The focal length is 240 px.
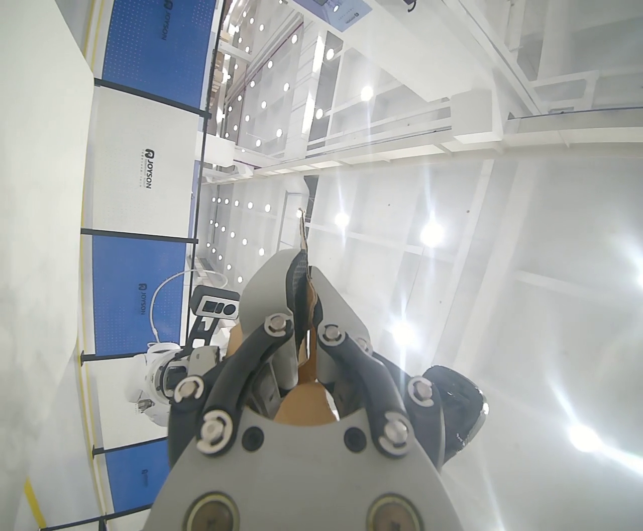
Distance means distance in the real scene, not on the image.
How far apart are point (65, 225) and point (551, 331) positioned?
5285mm

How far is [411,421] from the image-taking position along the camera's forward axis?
65 mm

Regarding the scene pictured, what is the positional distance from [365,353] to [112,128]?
3197mm

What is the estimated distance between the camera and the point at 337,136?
542.7 centimetres

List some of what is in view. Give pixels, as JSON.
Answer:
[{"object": "thin cardboard", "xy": [302, 235]}]

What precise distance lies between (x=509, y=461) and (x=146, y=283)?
6041mm

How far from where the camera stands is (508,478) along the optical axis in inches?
140.00

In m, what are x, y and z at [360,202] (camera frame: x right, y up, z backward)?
(1.179, 1.500, -5.327)

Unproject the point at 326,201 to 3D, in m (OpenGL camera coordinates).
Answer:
(0.489, 1.724, -6.049)

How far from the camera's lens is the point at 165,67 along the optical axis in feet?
7.427

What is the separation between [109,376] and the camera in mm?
2874

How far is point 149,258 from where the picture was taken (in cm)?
269.3

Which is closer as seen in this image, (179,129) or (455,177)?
(179,129)

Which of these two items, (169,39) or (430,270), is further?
(430,270)

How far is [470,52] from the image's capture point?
293.0cm

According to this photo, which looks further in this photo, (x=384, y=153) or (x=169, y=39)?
(x=384, y=153)

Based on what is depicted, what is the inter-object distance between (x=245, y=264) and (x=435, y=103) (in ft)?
20.282

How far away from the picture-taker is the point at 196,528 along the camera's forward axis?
43 mm
